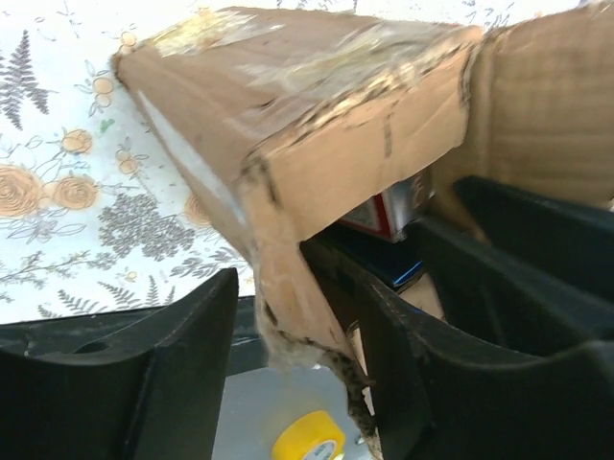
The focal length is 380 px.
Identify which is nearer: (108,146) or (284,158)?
(284,158)

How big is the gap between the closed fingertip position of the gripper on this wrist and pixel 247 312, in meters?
0.310

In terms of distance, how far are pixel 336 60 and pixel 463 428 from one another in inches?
4.74

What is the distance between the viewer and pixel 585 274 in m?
0.160

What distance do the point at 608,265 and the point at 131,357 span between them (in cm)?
17.7

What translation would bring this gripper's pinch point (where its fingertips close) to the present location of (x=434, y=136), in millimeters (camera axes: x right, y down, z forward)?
(56, -57, 3)

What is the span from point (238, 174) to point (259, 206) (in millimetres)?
11

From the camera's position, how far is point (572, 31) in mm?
128

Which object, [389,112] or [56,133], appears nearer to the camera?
[389,112]

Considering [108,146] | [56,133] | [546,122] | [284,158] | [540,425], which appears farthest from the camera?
[108,146]

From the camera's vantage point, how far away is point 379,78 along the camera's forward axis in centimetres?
11.7

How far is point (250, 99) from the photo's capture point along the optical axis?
0.130 meters

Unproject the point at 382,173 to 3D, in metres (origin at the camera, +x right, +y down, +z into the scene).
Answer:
(0.032, -0.023, 0.146)

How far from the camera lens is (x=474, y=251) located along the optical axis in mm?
146

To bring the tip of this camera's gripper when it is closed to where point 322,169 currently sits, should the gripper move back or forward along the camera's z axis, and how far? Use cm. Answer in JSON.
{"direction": "back", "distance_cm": 2.8}

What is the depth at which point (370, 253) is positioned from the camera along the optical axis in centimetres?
20.7

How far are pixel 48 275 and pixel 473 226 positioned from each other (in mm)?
312

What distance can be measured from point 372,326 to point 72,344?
13.07 inches

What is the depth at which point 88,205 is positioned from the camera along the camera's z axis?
11.50 inches

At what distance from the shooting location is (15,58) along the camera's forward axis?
0.754 feet

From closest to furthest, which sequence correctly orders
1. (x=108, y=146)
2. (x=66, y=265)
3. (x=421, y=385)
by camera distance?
(x=421, y=385) → (x=108, y=146) → (x=66, y=265)

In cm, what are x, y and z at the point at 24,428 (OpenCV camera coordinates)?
(-2.8, 2.0, 3.8)

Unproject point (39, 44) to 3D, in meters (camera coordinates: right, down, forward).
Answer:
(-0.162, -0.118, 0.232)

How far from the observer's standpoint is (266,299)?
12.1 cm

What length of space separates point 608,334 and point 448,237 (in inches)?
2.36

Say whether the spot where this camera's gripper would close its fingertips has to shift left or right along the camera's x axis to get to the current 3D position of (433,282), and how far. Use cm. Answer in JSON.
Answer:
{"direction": "right", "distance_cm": 6.2}

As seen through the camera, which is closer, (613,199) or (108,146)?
(613,199)
